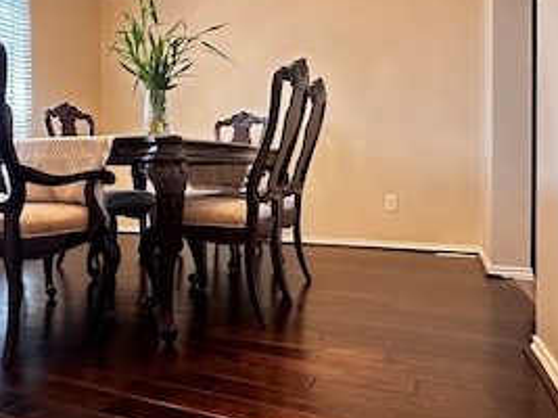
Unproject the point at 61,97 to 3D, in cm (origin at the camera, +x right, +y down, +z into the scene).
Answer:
(-191, -98, 432)

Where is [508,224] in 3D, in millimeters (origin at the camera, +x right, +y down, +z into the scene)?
(1178, 64, 3344)

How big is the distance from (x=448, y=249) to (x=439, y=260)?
0.42 metres

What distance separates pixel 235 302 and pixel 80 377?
109 cm

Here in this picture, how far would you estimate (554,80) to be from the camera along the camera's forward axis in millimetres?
1745

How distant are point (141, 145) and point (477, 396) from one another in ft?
4.26

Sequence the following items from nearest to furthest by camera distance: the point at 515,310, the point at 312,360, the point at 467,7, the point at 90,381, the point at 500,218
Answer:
1. the point at 90,381
2. the point at 312,360
3. the point at 515,310
4. the point at 500,218
5. the point at 467,7

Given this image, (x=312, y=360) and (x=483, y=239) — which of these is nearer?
(x=312, y=360)

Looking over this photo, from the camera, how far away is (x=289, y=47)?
4539 millimetres

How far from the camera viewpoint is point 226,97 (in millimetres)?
4662

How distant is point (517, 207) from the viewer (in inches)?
131

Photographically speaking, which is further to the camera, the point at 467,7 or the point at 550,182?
the point at 467,7

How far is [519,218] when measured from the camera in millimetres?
3340

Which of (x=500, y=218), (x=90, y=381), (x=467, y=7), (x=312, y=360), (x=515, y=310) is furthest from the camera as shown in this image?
(x=467, y=7)

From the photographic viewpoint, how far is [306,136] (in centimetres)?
275

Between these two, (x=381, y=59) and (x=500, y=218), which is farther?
(x=381, y=59)

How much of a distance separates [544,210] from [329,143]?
2680 mm

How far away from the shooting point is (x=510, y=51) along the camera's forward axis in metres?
3.28

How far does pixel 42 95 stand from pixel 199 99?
138cm

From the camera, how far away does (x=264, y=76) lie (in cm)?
457

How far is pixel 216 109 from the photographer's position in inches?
184

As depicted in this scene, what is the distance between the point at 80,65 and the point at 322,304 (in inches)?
132

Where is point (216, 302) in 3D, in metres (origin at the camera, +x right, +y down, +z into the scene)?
(-0.32, 0.42, 2.52)
